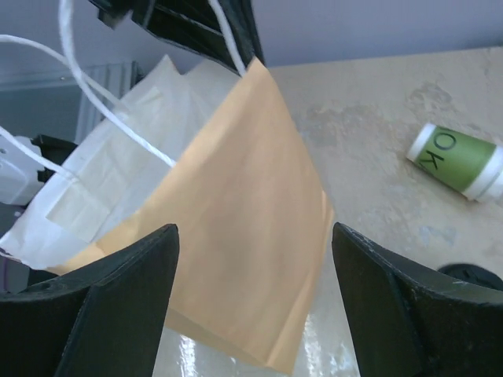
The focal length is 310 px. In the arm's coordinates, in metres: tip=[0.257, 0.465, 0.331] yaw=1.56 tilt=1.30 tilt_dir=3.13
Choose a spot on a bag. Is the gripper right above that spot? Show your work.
Bag: pixel (236, 236)
Going straight down, the gripper lands at: (257, 270)
Gap right in the image ≈ -0.014 m
Gap up in the image ≈ 0.017 m
Image right, in the arm's axes = (cos(yaw), sin(yaw)) = (cos(1.56), sin(1.56)) = (0.011, 1.000)
Image up, in the arm's axes = (-sin(yaw), cos(yaw)) = (-1.000, 0.011)
Move = gap right × image right + gap up × image up = -0.014 × (0.011, 1.000) + 0.017 × (-1.000, 0.011) = (-0.017, -0.014) m
New position = tip + move = (0.257, 0.465) + (-0.017, -0.014) = (0.240, 0.451) m
Length of the move = √((-0.017)² + (-0.014)²) = 0.022 m
Lined up (within 0.02 m)? 0.022 ≥ 0.02, so no
